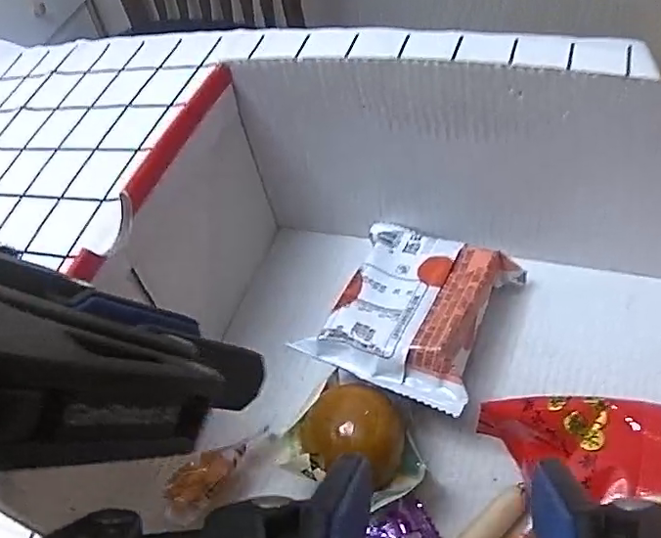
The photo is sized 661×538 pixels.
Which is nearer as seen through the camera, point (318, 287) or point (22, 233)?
point (318, 287)

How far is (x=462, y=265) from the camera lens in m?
0.303

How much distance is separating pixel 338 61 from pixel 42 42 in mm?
1126

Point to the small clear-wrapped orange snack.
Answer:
(202, 476)

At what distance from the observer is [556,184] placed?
295mm

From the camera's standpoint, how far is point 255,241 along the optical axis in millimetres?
361

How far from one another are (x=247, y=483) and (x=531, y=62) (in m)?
0.312

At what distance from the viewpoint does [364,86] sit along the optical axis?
297 mm

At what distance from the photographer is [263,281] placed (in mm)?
363

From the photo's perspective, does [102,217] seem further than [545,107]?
Yes

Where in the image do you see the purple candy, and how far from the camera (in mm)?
(404,532), 255 mm

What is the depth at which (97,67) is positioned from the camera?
56.5 cm

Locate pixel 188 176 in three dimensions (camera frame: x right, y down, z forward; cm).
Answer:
(-5.9, -3.8, 29.7)

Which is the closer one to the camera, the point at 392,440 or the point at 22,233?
the point at 392,440

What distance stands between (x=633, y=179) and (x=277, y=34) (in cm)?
33.0

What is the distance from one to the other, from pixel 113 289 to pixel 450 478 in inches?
5.76

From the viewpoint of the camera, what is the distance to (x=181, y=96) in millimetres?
502

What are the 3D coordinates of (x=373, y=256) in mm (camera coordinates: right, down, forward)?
(18, -5, 313)

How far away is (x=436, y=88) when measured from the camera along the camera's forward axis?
0.934 feet
